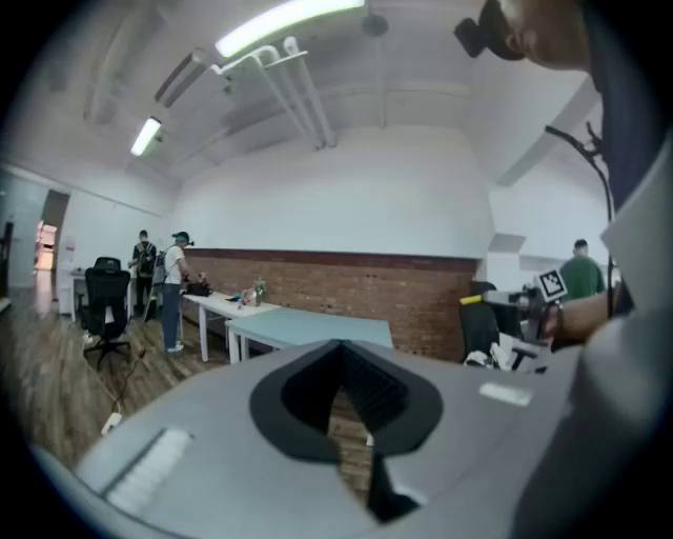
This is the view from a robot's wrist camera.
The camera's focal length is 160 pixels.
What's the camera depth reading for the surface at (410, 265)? ~1.57 meters
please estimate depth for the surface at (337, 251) ~1.61 meters
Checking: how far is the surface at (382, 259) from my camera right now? ~1.64 meters
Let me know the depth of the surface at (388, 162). ~1.55 meters
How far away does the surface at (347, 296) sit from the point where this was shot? ~1.69 meters
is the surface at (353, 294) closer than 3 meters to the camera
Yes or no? Yes
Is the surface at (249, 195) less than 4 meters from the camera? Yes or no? Yes
